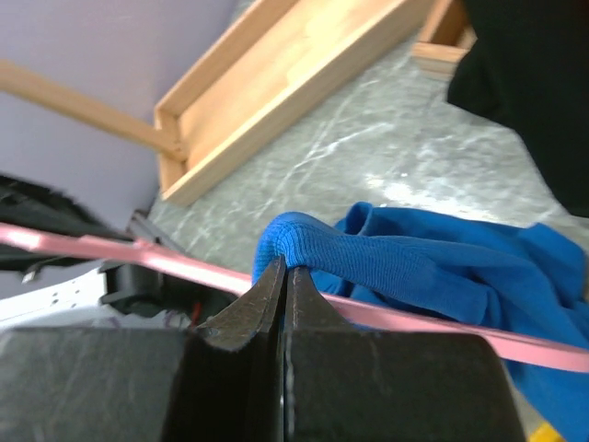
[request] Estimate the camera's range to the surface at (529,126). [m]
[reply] About 0.231m
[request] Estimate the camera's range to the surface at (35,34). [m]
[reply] About 0.584m
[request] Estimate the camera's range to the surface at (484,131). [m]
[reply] About 0.391m
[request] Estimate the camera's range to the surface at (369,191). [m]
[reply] About 0.461m
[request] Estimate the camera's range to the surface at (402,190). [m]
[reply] About 0.433m
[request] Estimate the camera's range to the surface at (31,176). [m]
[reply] About 0.646m
